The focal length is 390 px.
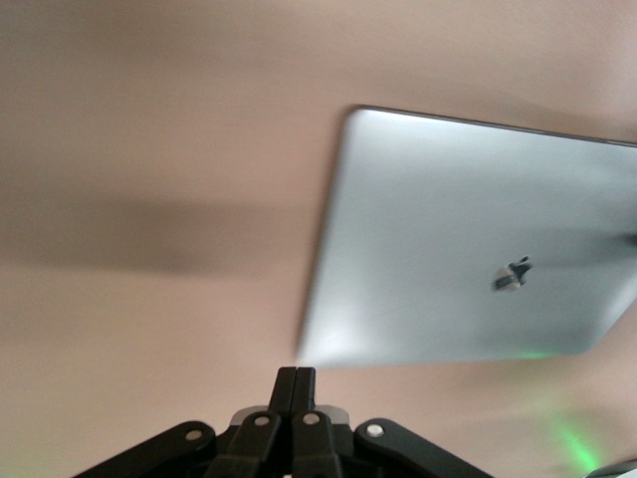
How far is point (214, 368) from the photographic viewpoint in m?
0.31

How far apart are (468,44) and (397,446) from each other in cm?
19.5

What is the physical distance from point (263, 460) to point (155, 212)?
0.17 meters

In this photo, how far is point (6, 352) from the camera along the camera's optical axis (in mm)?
257

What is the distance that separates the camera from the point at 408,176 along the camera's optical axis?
9.32 inches

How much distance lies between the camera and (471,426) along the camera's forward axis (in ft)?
1.53

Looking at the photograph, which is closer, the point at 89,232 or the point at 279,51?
the point at 279,51

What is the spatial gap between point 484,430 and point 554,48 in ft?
1.45

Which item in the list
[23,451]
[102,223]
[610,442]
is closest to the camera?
[102,223]

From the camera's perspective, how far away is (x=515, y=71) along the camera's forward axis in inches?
8.44

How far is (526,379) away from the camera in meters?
0.42

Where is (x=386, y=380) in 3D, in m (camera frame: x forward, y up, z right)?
(0.370, -0.132, 0.063)

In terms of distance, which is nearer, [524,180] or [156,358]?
[524,180]

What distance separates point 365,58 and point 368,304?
6.86 inches

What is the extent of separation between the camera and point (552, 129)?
24.3 centimetres

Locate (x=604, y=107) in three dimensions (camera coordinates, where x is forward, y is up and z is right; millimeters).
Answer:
(241, 86, 178)

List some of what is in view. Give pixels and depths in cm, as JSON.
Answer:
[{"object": "lid", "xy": [467, 248], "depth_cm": 28.2}]

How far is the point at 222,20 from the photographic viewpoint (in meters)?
0.17
